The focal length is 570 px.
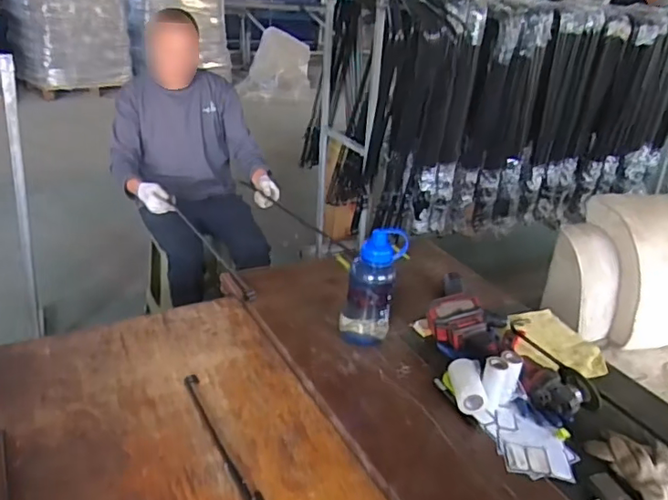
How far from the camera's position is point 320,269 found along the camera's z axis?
173.9 cm

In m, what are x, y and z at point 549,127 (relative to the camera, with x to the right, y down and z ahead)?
(1.036, -0.589, 2.741)

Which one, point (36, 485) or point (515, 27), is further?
point (515, 27)

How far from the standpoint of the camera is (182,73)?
226.5cm

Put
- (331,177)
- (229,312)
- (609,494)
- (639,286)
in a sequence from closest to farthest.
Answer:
(609,494) → (229,312) → (639,286) → (331,177)

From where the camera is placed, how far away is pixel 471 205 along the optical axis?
2648mm

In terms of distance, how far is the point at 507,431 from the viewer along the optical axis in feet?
3.61

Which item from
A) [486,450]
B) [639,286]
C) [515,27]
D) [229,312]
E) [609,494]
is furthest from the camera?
[515,27]

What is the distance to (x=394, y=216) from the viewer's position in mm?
2450

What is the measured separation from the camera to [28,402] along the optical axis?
1035mm

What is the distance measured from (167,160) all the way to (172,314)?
1214 mm

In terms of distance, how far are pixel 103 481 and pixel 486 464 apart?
2.137 feet

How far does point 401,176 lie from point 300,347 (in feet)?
4.24

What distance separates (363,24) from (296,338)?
1.96 meters

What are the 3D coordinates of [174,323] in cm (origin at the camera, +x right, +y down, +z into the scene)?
(-36.5, 16.8, 130.8)

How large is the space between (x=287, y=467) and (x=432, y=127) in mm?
1658

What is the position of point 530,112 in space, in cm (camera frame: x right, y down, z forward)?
(89.6, -62.6, 260.2)

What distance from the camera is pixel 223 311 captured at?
53.39 inches

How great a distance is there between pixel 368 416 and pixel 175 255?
1330 mm

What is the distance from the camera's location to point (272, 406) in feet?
3.57

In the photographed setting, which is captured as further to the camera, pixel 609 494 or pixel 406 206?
pixel 406 206

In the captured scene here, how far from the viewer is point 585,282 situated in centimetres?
180.0

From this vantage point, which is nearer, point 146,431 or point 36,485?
point 36,485
